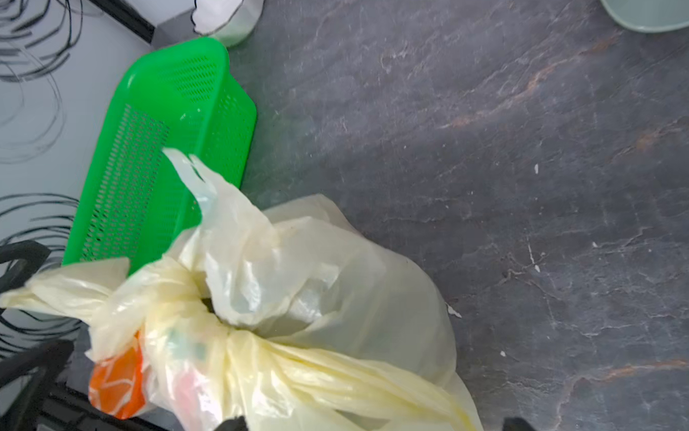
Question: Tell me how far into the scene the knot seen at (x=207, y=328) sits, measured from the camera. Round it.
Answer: Its depth is about 15 centimetres.

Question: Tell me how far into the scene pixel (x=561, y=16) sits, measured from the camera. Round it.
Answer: Its depth is about 34 centimetres.

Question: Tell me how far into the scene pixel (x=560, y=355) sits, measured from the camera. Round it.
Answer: Its depth is about 26 centimetres.

